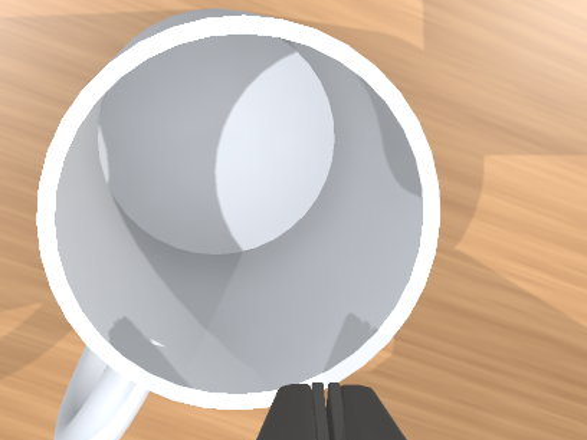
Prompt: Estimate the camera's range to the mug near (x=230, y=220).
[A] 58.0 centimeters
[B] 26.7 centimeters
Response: [B] 26.7 centimeters

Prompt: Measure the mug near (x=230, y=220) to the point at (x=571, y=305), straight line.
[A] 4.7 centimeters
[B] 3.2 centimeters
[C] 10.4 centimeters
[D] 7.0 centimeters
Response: [C] 10.4 centimeters

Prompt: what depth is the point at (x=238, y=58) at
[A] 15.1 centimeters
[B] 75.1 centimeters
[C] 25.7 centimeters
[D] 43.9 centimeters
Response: [C] 25.7 centimeters

